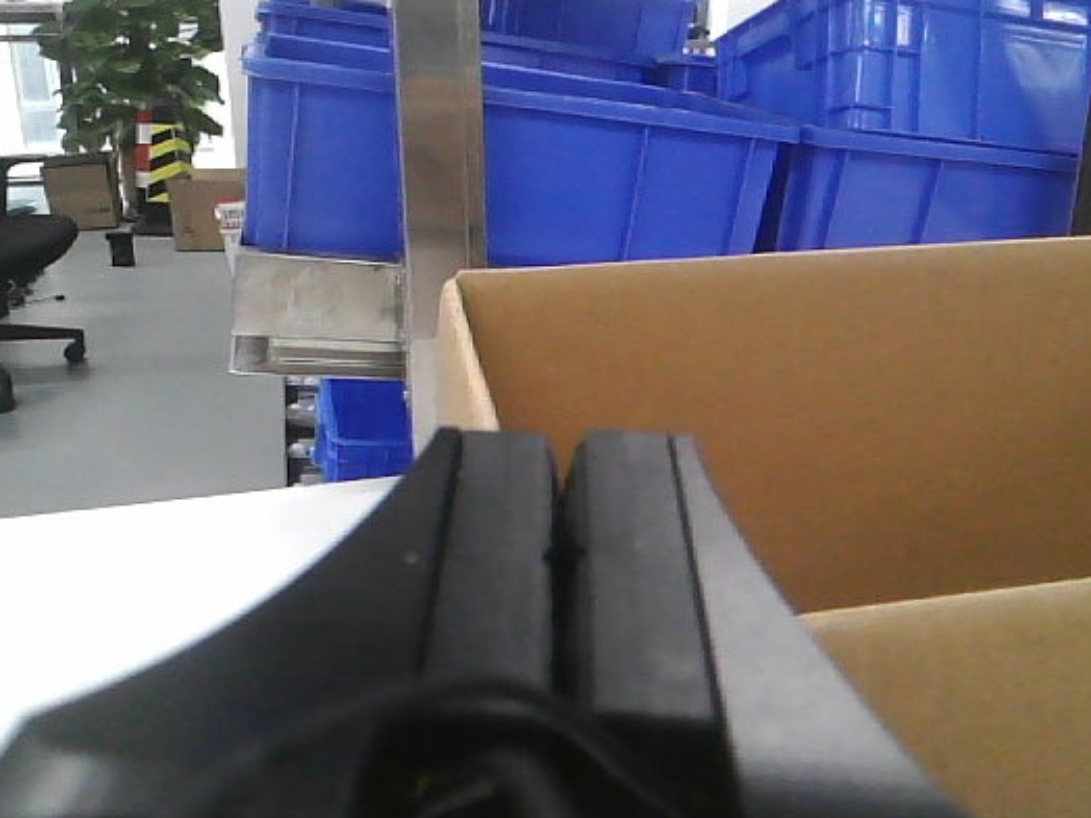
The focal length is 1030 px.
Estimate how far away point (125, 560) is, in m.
0.71
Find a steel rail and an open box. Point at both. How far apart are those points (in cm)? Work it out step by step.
Steel rail: pixel (317, 315), depth ≈ 84.0 cm
Open box: pixel (898, 411), depth ≈ 51.6 cm
Difference in the image plane ≈ 36.3 cm
Depth difference = 84.0 - 51.6 = 32.4 cm
Total distance = √(difference in the image plane² + depth difference²) = √(36.3² + 32.4²) = 48.7 cm
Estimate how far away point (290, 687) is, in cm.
6.6
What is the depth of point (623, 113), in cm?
87.7
